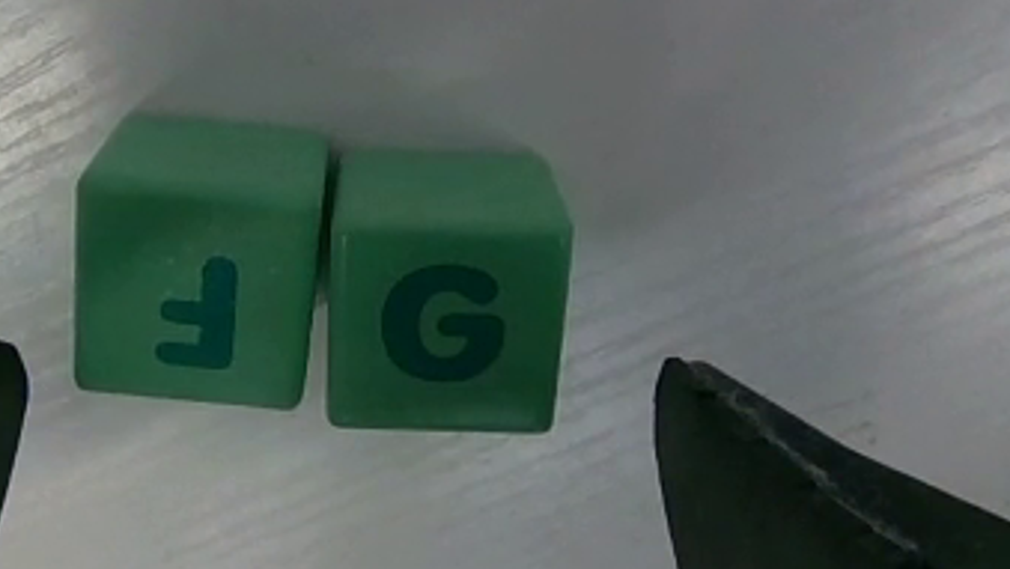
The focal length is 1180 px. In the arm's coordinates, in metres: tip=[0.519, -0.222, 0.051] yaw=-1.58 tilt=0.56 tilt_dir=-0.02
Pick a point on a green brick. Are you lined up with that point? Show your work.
Green brick: pixel (195, 213)
Spot straight below the gripper: (330, 377)
Offset right in the image ≈ -0.015 m
Offset up in the image ≈ 0.023 m
Image right, in the arm's axes = (cos(yaw), sin(yaw)) = (cos(-1.58), sin(-1.58)) = (-0.009, -1.000)
Image up, in the arm's axes = (-sin(yaw), cos(yaw)) = (1.000, -0.009)
Move = offset right × image right + offset up × image up = -0.015 × (-0.009, -1.000) + 0.023 × (1.000, -0.009) = (0.023, 0.015) m
New position = tip + move = (0.519, -0.222) + (0.023, 0.015) = (0.542, -0.207) m
Distance to move = √(0.023² + 0.015²) = 0.027 m
Lined up (within 0.02 m)? 0.027 ≥ 0.02, so no
